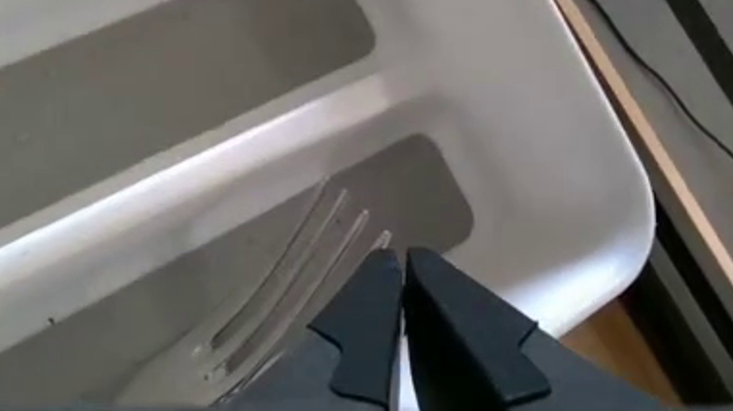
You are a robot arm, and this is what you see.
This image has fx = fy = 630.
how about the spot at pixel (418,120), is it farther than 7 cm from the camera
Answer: yep
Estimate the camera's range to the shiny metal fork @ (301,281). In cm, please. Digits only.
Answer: 14.9
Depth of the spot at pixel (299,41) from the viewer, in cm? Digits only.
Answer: 15.8
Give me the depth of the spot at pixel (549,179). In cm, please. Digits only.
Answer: 15.9
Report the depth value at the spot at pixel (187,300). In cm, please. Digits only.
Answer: 14.1
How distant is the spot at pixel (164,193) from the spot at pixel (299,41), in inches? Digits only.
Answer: 2.0
